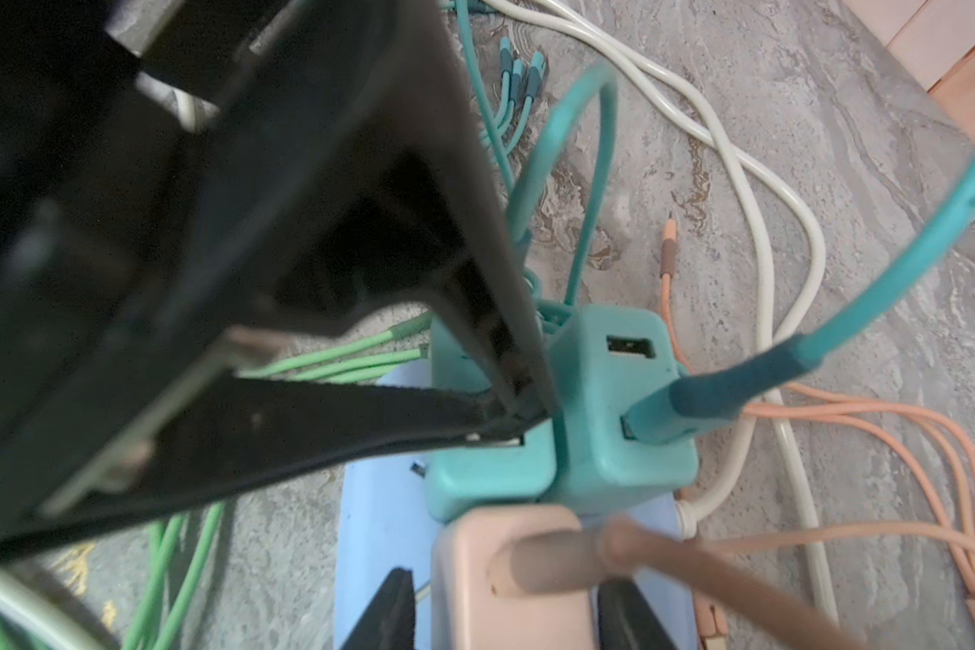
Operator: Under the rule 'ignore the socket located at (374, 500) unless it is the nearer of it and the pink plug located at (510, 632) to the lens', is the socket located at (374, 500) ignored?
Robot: yes
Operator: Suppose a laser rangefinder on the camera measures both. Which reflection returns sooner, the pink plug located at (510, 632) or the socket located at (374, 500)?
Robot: the pink plug
